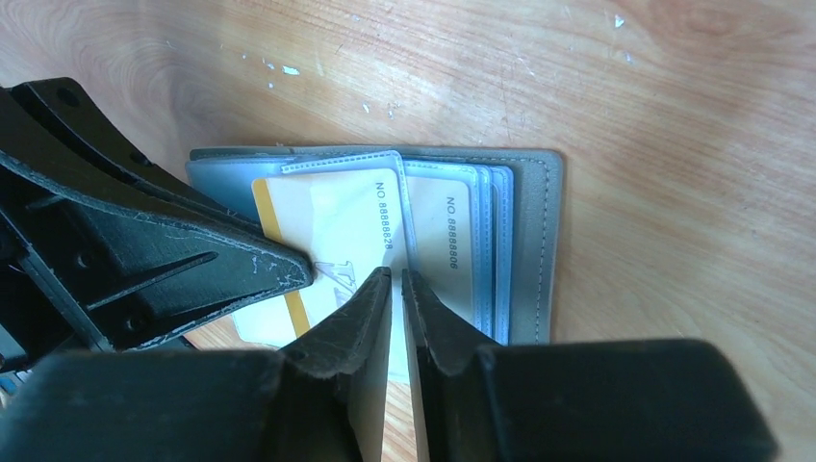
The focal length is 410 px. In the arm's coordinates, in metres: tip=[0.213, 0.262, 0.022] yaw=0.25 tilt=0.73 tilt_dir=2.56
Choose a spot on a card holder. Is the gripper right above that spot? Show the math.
Card holder: at (536, 166)
Where the gripper would land: (394, 273)
Offset right in the image ≈ 0.046 m
Offset up in the image ≈ 0.043 m
Image right, in the arm's axes = (cos(yaw), sin(yaw)) = (cos(0.25), sin(0.25)) = (0.969, 0.247)
Image up, in the arm's axes = (-sin(yaw), cos(yaw)) = (-0.247, 0.969)
Move = offset right × image right + offset up × image up = 0.046 × (0.969, 0.247) + 0.043 × (-0.247, 0.969) = (0.034, 0.053) m
New position = tip + move = (0.213, 0.262) + (0.034, 0.053) = (0.247, 0.315) m
Length of the move = √(0.034² + 0.053²) = 0.063 m
Lined up (within 0.02 m)? 0.063 ≥ 0.02, so no
